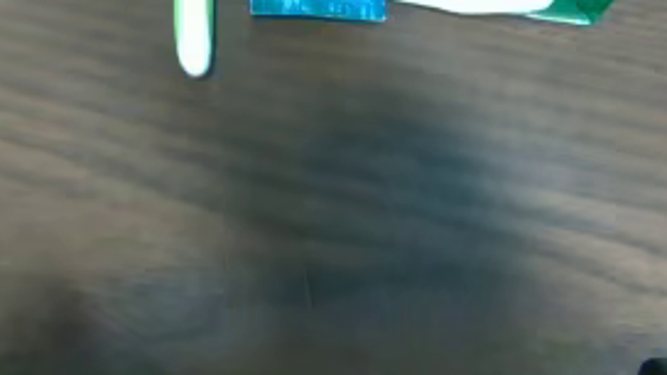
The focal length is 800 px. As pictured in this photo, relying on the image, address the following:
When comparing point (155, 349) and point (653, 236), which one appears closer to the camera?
point (155, 349)

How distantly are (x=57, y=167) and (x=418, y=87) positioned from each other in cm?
9.1

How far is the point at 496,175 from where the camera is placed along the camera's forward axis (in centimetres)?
19.7

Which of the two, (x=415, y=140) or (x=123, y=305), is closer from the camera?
(x=123, y=305)

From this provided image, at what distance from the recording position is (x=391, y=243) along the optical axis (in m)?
0.187

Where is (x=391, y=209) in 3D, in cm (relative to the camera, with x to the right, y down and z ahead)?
(1.3, 0.5, 19.0)

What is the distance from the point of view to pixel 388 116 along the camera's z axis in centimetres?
19.9

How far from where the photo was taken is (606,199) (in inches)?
7.80

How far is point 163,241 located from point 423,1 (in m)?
0.091

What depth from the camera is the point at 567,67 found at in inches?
8.29

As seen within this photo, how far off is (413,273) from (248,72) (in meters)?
0.063

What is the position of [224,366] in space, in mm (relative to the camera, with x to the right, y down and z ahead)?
(-24, 38, 172)

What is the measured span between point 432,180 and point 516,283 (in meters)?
0.030

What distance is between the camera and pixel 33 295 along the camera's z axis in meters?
0.171

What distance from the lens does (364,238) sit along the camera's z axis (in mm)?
186

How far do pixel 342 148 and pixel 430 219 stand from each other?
26 millimetres

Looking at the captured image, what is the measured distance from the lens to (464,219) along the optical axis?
0.628 feet

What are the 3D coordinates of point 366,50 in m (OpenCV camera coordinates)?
(0.008, -0.035, 0.205)

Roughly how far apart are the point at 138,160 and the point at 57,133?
0.021 metres

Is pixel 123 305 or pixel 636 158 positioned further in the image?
pixel 636 158

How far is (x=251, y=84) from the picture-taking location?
7.76 inches
